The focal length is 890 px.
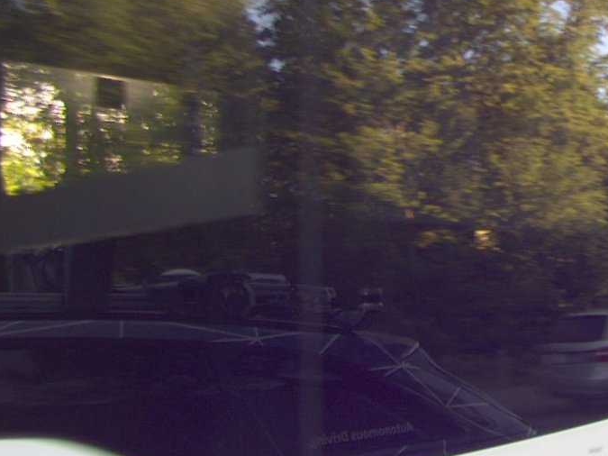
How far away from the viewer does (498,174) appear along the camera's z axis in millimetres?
1641

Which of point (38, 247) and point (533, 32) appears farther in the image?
point (38, 247)

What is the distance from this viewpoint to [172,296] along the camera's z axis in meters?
1.31

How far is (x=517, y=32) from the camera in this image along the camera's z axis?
1674mm

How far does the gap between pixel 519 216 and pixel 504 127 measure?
0.17 m

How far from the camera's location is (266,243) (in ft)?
4.63

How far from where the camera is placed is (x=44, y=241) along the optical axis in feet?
5.94

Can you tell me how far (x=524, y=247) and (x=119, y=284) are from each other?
29.8 inches

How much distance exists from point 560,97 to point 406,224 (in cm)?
48

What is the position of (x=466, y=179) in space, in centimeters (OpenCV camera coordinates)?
(29, -8, 159)

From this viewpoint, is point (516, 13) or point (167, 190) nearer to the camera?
point (516, 13)

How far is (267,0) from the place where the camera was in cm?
141

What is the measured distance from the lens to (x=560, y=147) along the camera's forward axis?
175cm

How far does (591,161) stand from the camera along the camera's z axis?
73.7 inches

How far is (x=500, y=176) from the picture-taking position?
5.43 feet

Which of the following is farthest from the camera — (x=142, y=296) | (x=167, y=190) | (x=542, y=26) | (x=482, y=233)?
(x=167, y=190)

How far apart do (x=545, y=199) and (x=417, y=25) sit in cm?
46

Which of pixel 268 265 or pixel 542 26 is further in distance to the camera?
pixel 542 26

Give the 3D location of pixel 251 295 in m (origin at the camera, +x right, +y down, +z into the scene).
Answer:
(-0.07, 0.10, 1.41)

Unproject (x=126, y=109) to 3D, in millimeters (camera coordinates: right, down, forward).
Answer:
(-261, -174, 1467)

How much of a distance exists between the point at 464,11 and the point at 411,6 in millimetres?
90

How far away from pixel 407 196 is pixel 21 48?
0.62 metres

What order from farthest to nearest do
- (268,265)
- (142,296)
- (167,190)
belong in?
(167,190) → (268,265) → (142,296)
